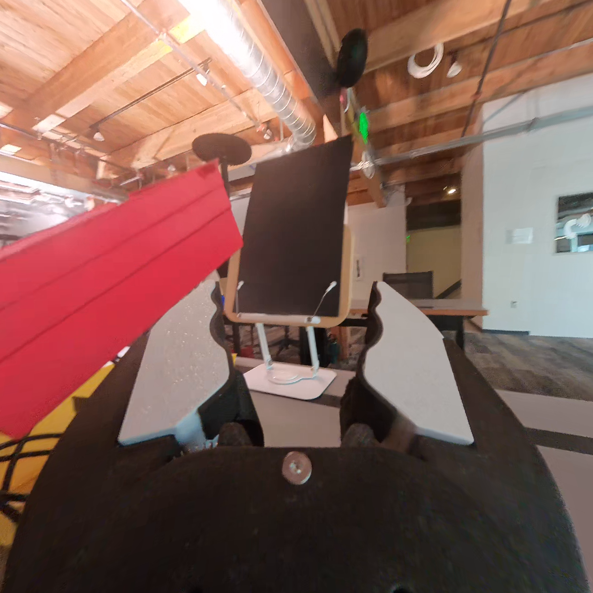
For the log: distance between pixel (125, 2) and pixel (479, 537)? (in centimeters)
roughly 288.5 cm
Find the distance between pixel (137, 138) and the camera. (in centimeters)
Pixel (137, 138) sits about 413.6 cm away.
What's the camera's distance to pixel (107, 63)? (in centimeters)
It's 244.7 cm away.
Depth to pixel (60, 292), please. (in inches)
Roughly 7.1 in from the viewpoint.
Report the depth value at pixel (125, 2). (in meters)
1.694 m.
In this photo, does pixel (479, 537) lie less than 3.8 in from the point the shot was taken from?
yes
